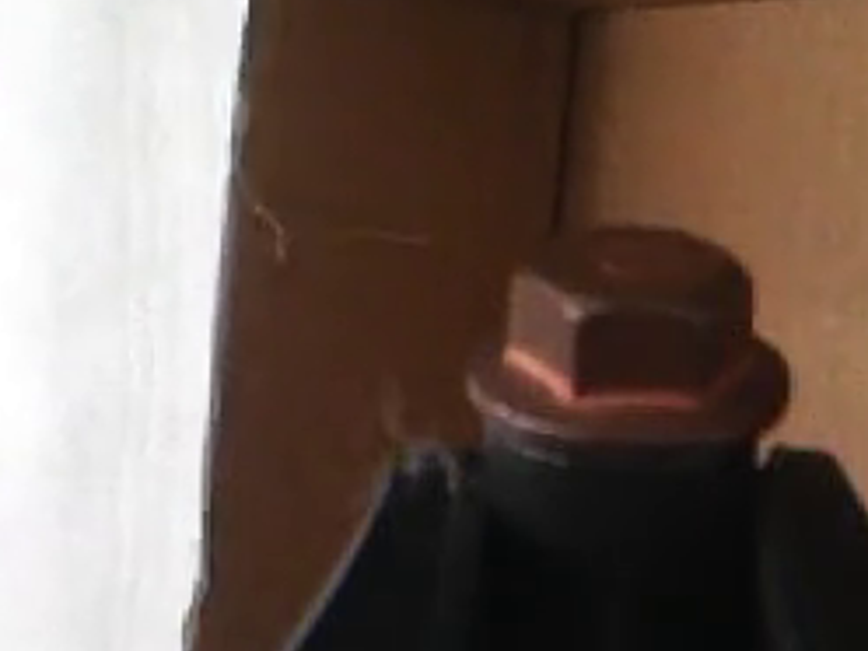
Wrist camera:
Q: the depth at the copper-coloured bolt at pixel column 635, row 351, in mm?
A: approximately 101 millimetres
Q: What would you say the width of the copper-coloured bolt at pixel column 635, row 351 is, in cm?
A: approximately 1.6 centimetres
